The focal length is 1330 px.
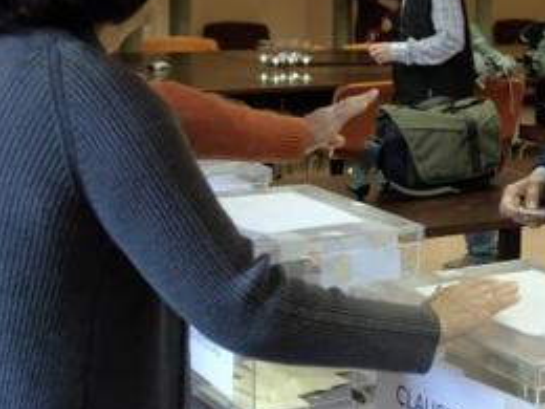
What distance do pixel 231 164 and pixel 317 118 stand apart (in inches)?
14.0

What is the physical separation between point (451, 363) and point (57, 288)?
47 cm

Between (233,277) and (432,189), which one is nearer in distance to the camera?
(233,277)

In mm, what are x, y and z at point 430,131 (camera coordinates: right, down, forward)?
(497, -230, 4153)

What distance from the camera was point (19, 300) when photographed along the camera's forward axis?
1.30 meters

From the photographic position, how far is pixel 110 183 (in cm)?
127

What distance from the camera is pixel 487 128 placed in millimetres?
4294

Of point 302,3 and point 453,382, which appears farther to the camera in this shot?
point 302,3

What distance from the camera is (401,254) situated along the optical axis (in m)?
2.08

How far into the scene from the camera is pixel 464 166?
4.25 metres

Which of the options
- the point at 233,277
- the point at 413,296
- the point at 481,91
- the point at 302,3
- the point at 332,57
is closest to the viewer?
the point at 233,277

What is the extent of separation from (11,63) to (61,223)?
0.16 m

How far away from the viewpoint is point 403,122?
4140mm

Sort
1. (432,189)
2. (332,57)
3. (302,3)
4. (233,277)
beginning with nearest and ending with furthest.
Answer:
(233,277) < (432,189) < (332,57) < (302,3)

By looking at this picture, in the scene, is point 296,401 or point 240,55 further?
point 240,55

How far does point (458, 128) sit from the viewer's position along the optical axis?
4.21 meters

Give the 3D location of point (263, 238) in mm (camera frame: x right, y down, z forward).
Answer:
(-14, 50, 2024)

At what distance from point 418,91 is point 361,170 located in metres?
1.51

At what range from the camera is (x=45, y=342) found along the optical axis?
4.30 ft

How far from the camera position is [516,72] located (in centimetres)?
729

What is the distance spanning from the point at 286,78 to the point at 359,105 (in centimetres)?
448

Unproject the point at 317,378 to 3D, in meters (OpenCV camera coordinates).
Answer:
(0.07, 0.28, 2.13)

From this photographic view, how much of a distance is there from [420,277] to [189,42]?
23.2 feet
